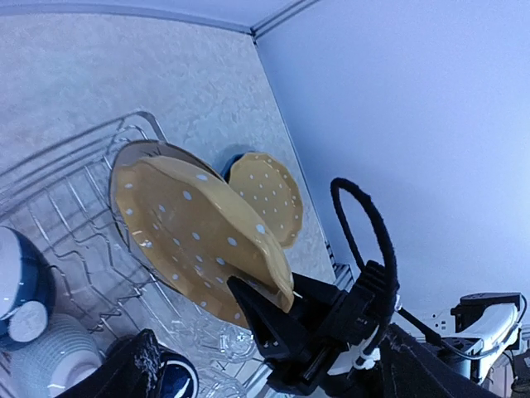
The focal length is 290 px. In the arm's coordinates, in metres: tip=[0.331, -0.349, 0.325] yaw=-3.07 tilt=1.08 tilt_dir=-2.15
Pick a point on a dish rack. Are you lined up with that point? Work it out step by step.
Dish rack: pixel (54, 192)
Going straight down, the gripper lands at: (75, 298)
Gap right in the picture ≈ -0.045 m
Gap up in the picture ≈ 0.127 m
Picture right, in the arm's axes = (cos(yaw), sin(yaw)) = (cos(-3.07), sin(-3.07)) = (-0.997, -0.072)
Picture up, in the arm's axes = (-sin(yaw), cos(yaw)) = (0.072, -0.997)
Move = gap right · picture right + gap up · picture up = -0.045 · (-0.997, -0.072) + 0.127 · (0.072, -0.997) = (0.054, -0.123) m
Target = tip + move = (0.331, -0.349) + (0.054, -0.123) = (0.385, -0.472) m
Distance to move = √(0.054² + (-0.123)²) = 0.134 m
Lined up (within 0.02 m)? 0.134 ≥ 0.02, so no
